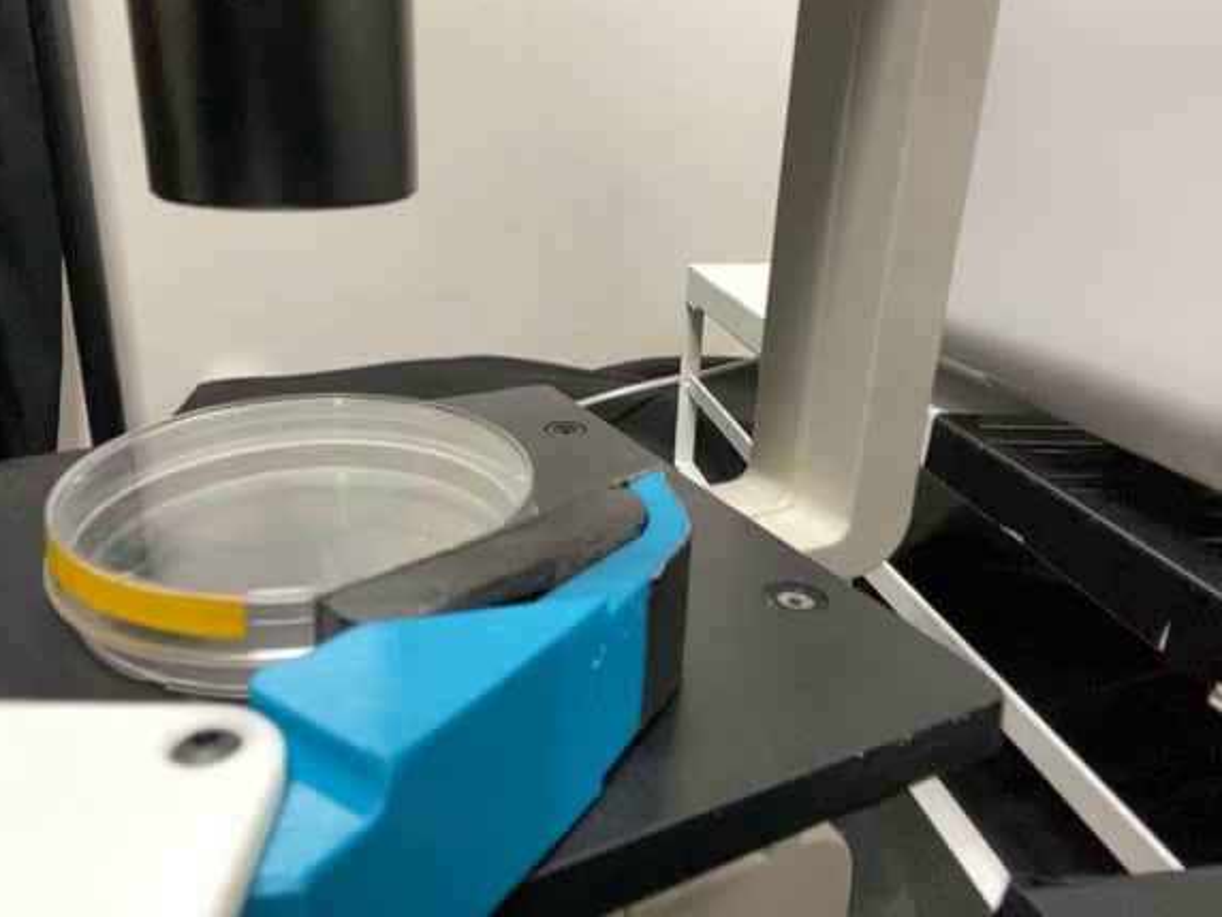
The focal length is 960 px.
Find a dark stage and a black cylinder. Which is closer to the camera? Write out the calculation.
Dark stage: pixel (793, 693), depth: about 16.6 cm
Black cylinder: pixel (274, 50), depth: about 13.5 cm
Comparison: 13.5 < 16.6
Closer: black cylinder
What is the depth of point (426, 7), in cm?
100.6
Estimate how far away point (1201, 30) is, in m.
0.248
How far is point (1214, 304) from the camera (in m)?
0.250
